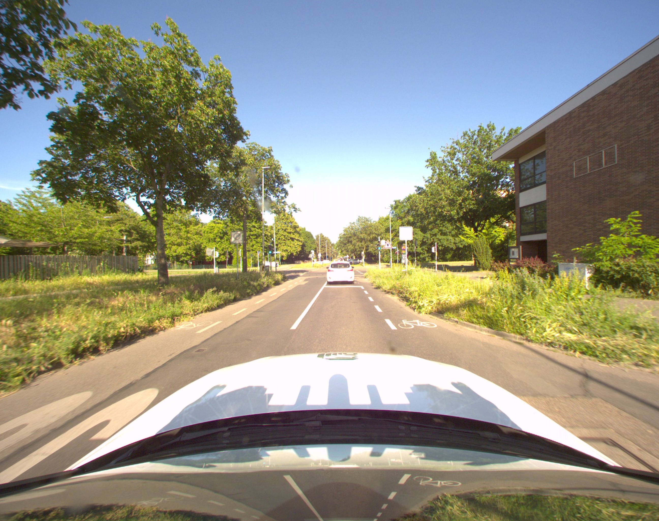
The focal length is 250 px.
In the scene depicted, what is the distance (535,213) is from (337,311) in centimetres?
2036

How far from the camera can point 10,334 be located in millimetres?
4087

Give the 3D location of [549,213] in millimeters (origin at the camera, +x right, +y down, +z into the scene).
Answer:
(13694, -2887, 15679)

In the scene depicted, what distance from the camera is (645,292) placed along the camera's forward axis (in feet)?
24.9

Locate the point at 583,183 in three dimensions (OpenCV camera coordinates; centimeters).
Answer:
(1362, -408, 1345)

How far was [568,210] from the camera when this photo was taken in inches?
568

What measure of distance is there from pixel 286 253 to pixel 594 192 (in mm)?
71371

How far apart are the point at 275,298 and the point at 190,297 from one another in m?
3.38

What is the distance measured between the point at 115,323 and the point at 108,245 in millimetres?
16802

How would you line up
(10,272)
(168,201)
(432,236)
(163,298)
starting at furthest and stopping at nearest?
1. (432,236)
2. (10,272)
3. (168,201)
4. (163,298)

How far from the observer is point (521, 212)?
20874 millimetres

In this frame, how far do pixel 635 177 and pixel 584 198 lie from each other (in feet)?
7.77

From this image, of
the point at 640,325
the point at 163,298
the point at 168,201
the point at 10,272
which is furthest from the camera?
the point at 10,272

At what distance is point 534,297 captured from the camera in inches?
191

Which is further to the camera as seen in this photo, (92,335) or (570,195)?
(570,195)

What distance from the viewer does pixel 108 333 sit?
4640 mm

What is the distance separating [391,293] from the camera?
37.0ft

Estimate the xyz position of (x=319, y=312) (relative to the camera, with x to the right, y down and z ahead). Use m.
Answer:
(-0.44, 1.59, 7.43)

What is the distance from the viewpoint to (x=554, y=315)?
450cm

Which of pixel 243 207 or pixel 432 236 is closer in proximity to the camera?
pixel 243 207

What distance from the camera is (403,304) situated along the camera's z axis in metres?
8.40

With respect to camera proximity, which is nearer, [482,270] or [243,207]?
[243,207]

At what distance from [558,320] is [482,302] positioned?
4.72ft
